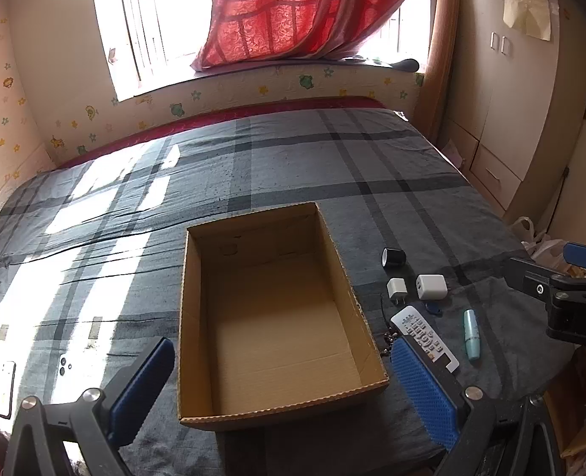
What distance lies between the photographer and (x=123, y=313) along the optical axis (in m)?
0.41

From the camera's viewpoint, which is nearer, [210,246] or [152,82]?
[210,246]

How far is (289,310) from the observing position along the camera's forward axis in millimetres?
411

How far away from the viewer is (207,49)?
40.28 inches

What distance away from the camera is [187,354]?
26.9 cm

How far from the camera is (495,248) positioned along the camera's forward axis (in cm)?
46.2

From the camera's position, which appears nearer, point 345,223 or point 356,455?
point 356,455

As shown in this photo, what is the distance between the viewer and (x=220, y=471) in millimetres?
227

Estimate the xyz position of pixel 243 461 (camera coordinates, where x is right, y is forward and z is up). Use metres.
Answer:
(-0.061, 0.241, -0.285)

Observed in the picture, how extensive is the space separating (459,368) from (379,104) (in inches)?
51.43

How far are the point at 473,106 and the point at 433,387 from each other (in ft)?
5.25

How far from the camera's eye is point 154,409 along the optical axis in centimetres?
28.3

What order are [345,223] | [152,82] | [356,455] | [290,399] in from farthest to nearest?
[152,82]
[345,223]
[290,399]
[356,455]

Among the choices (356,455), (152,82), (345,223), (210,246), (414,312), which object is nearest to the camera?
(356,455)

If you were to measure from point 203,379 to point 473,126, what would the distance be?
5.330ft

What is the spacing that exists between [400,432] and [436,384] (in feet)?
0.97

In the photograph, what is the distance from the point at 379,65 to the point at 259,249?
4.379 ft

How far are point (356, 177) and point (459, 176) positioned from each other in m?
0.33

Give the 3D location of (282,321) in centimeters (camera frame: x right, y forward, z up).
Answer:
(-1.6, 39.6, -13.1)

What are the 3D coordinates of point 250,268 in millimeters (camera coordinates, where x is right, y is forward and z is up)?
(-78, 474, -56)

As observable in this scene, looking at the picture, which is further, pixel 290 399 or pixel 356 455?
pixel 290 399

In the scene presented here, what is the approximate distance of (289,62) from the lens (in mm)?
1130

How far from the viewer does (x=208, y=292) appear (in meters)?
0.44
